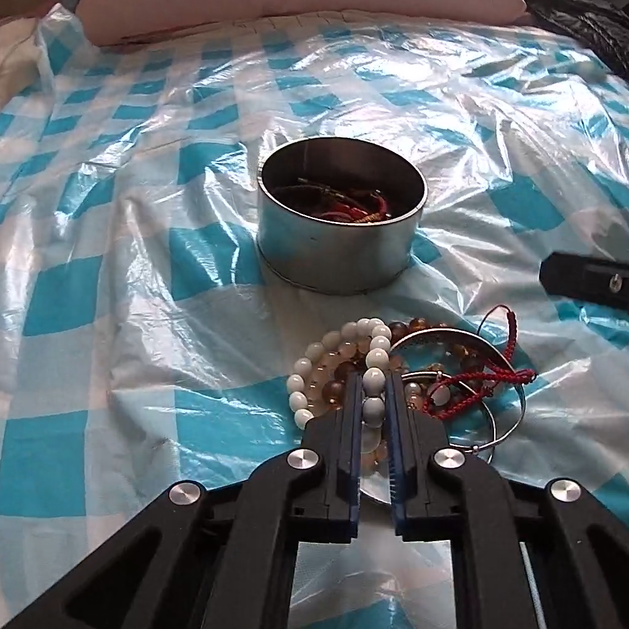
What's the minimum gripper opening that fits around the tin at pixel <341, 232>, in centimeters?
8.5 cm
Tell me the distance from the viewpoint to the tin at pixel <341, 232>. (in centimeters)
18.2 cm
